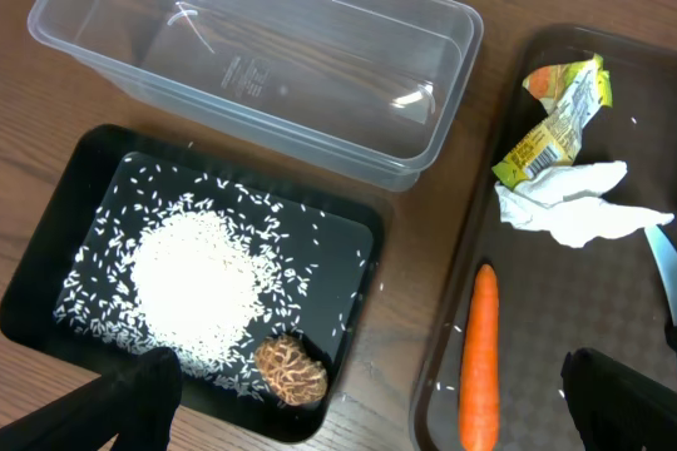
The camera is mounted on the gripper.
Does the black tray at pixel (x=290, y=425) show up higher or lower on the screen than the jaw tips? lower
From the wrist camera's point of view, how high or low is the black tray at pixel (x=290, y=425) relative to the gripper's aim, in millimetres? down: 210 mm
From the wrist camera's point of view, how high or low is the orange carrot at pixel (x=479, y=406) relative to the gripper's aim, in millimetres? down: 181 mm
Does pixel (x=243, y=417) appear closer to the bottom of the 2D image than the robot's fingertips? yes
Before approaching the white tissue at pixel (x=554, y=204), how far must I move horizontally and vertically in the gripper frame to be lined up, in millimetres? right: 144 mm, then down: 56 mm
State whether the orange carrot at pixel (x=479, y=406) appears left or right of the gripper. right
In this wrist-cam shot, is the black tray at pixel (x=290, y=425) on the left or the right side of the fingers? left
